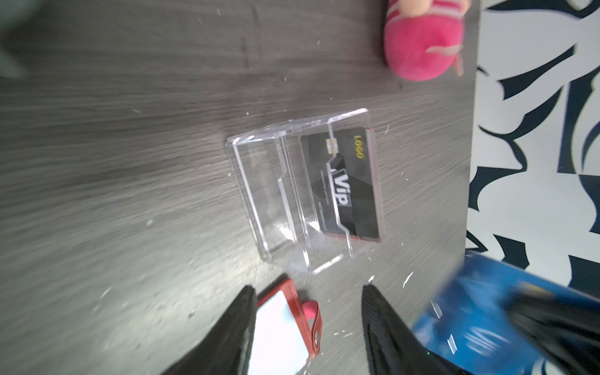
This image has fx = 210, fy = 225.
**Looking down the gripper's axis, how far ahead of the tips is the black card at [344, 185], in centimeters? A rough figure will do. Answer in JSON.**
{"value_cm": 8}

